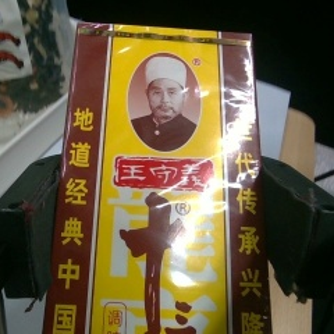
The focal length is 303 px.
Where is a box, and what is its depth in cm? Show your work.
Pixel: (160, 188)
Endpoints: (62, 177), (260, 179)
Size in pixels = √((260 − 62)² + (179 − 177)²) = 198 px
Actual size ≈ 5.2 cm
Depth = focal length × actual size / size in pixels = 303 × 5.2 / 198 = 8.0 cm
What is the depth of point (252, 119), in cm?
8.5
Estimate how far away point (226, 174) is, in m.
0.079
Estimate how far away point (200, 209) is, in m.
0.076
